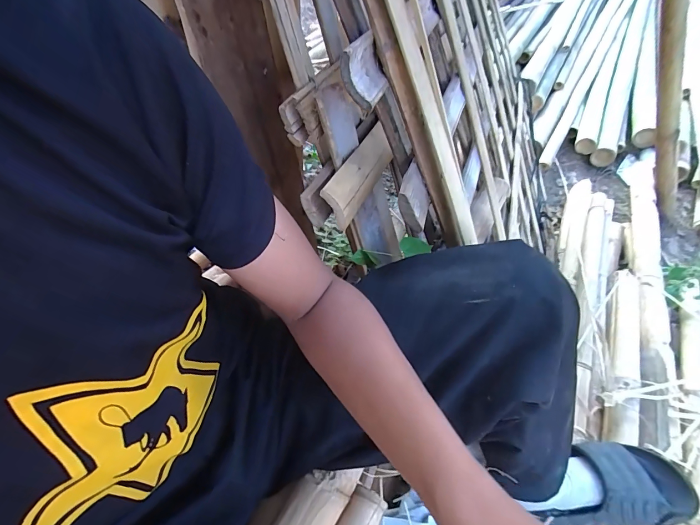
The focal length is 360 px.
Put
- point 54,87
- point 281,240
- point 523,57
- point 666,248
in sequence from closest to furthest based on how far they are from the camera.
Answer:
point 54,87
point 281,240
point 666,248
point 523,57

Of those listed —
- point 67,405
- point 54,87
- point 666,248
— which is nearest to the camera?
point 54,87

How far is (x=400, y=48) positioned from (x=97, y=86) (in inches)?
10.40

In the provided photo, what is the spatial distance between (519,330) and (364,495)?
26.2cm

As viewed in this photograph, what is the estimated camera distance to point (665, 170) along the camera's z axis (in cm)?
120.5

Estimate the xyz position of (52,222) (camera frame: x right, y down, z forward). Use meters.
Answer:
(-0.130, -0.017, 0.155)

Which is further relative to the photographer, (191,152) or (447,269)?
(447,269)

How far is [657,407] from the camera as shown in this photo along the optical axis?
2.366 ft

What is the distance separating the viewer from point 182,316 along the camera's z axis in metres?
0.25

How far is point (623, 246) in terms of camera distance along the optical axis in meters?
1.25

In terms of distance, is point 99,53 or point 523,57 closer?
point 99,53

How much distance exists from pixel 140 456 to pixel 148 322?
102mm

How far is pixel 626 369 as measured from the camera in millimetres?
787

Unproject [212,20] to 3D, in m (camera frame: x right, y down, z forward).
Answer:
(-0.150, -0.264, 0.388)

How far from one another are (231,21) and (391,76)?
0.21 metres

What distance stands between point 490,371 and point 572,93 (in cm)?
197.9

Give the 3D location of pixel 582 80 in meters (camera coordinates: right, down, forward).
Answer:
(1.157, -0.906, 1.767)

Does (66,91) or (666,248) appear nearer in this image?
(66,91)

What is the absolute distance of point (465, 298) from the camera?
33.2 cm

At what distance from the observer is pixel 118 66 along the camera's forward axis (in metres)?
0.16

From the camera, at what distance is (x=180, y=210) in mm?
208

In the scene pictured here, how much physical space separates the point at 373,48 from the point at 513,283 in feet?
0.83

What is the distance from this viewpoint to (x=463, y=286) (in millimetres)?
335
